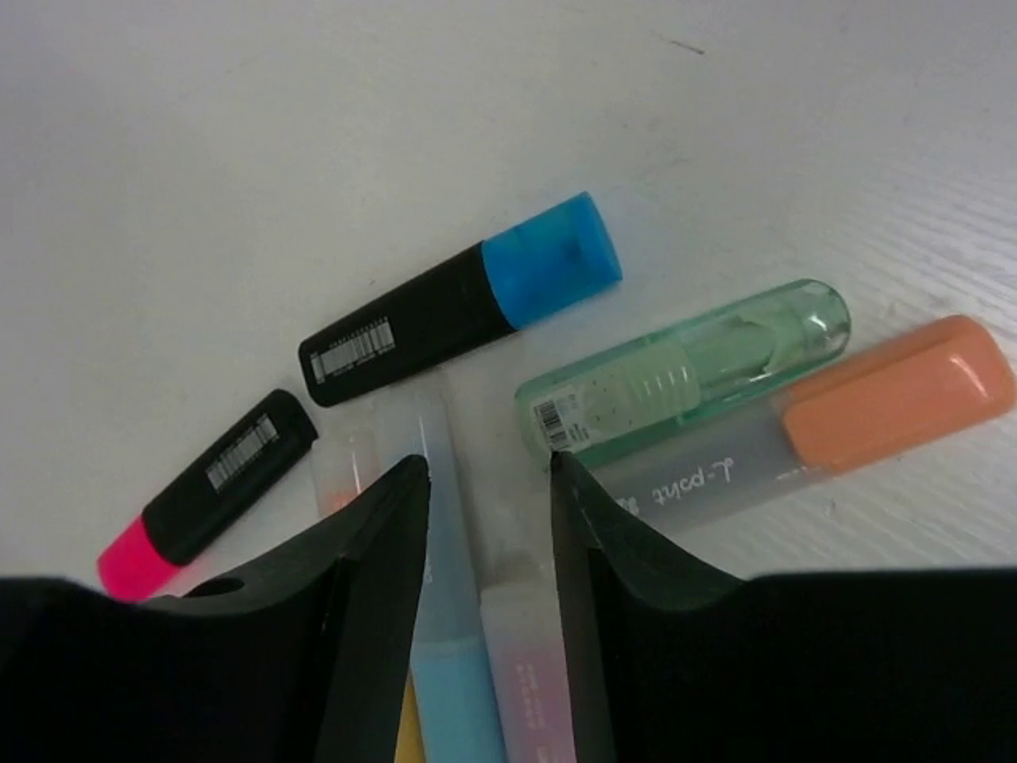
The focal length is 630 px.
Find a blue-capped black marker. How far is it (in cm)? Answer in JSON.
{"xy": [552, 261], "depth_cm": 16.1}
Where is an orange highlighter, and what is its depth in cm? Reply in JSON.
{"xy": [938, 380], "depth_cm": 12.9}
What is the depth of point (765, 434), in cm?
14.8
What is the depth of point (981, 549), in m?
0.138
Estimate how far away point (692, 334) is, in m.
0.157
